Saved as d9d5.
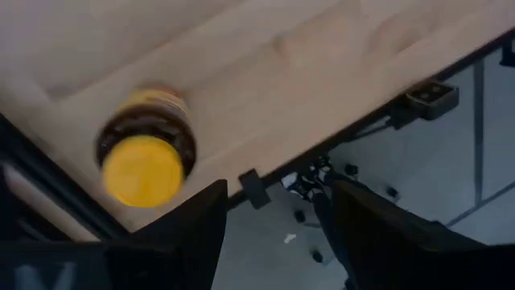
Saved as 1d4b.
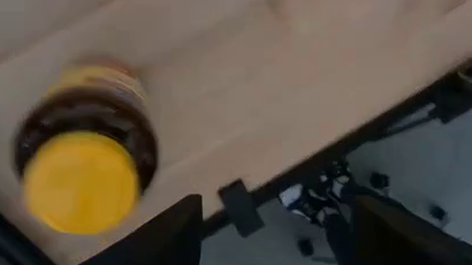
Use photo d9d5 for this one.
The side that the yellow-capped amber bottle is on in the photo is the left.
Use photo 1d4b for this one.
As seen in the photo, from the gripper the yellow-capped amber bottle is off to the left.
